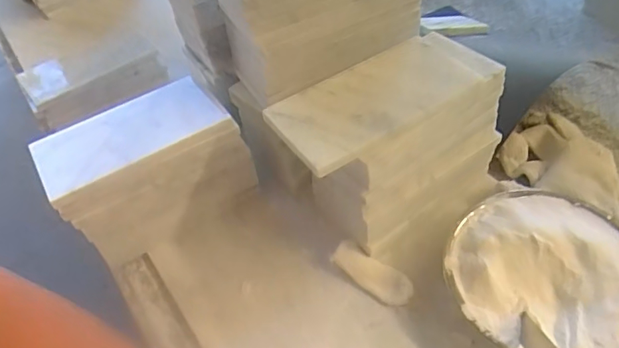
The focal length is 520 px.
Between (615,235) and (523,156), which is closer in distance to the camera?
(615,235)

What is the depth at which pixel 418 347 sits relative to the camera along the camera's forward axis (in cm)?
39.6

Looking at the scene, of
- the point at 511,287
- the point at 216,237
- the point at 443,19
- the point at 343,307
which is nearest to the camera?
the point at 511,287

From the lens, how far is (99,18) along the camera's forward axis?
2.440ft

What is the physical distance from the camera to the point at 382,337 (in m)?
0.402

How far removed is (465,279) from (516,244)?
0.048 meters

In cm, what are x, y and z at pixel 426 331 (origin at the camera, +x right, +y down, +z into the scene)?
(9.1, 12.3, 40.3)

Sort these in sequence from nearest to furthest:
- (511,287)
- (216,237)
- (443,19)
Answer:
(511,287), (216,237), (443,19)

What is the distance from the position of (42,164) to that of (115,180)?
0.061m

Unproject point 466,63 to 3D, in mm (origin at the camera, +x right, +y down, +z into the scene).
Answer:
(123, -87, 406)

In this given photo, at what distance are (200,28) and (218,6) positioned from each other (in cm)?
3.7

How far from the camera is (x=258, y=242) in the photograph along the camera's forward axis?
48.1 centimetres

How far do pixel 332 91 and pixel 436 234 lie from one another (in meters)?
0.180

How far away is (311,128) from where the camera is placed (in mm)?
376

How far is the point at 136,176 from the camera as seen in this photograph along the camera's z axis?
0.416 metres

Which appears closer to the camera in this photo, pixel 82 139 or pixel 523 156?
pixel 82 139

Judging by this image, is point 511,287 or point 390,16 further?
point 390,16

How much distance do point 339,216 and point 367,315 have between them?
0.088 metres

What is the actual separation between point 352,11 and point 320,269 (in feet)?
0.706

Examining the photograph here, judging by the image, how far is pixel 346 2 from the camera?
1.342ft

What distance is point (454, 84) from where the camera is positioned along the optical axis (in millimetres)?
394

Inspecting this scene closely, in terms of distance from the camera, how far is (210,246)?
1.595ft

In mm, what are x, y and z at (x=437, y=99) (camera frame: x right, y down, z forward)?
(95, -55, 384)
